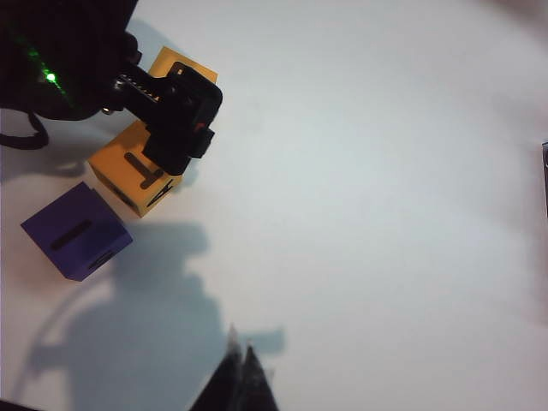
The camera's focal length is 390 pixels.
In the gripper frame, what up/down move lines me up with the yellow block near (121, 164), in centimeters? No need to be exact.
5 centimeters down
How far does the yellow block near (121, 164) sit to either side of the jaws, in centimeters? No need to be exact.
12 centimeters left
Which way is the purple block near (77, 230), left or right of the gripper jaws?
left
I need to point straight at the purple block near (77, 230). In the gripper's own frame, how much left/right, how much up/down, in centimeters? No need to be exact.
14 centimeters left, 8 centimeters down
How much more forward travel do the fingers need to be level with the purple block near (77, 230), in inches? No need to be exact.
7 inches
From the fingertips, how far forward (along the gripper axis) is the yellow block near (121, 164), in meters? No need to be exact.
0.21 meters
